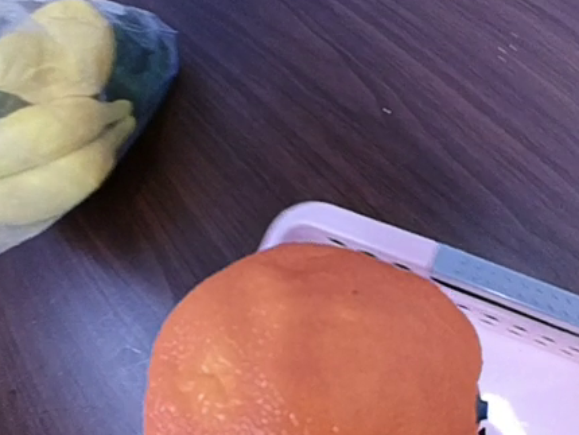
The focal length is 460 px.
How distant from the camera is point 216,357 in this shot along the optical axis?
0.070 meters

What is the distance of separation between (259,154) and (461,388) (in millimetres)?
243

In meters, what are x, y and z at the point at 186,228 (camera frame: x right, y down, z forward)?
(-0.068, 0.007, 0.299)

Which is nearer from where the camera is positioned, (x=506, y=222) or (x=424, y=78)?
(x=506, y=222)

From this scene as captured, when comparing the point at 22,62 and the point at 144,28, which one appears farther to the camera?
the point at 144,28

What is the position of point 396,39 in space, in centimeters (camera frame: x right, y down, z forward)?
(7.3, -12.4, 29.6)

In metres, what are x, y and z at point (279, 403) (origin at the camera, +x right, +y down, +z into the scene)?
(-0.002, 0.027, 0.063)

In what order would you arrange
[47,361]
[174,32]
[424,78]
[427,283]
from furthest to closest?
[174,32] > [47,361] > [424,78] > [427,283]

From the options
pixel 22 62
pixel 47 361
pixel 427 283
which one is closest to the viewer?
pixel 427 283

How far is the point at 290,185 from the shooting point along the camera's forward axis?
0.286 meters

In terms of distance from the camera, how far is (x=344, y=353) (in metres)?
0.068

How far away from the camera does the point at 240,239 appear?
0.284m

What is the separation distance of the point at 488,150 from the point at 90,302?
286mm

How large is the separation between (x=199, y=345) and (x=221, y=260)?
0.699 feet

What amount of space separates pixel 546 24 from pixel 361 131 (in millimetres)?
158

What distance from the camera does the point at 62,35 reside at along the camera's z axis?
228mm

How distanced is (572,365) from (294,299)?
202mm

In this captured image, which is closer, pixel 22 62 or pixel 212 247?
pixel 22 62

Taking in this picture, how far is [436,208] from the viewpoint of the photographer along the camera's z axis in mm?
253

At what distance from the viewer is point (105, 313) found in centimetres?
29.9

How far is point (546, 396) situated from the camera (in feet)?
0.659

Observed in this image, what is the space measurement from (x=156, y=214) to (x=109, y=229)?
0.139 ft

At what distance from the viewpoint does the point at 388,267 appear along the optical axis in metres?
0.088
